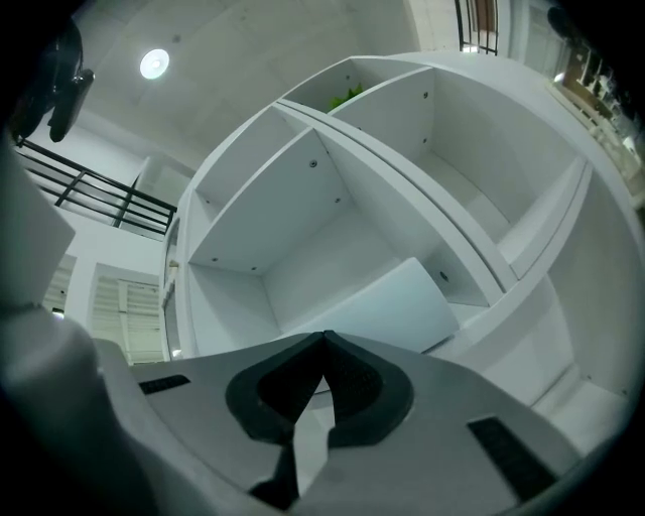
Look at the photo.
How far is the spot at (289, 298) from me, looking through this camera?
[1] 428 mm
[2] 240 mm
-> [1] 428 mm
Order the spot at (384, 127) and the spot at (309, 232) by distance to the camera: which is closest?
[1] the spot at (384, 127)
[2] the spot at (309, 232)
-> [1] the spot at (384, 127)
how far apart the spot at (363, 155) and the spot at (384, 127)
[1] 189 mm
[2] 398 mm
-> [1] 189 mm
